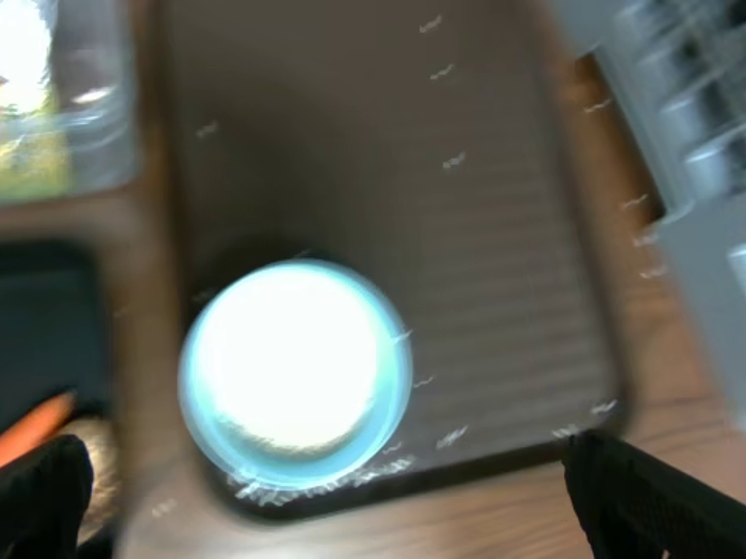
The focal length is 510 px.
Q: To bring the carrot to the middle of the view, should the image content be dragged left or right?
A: right
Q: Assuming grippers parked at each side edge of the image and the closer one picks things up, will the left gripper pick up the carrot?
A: yes
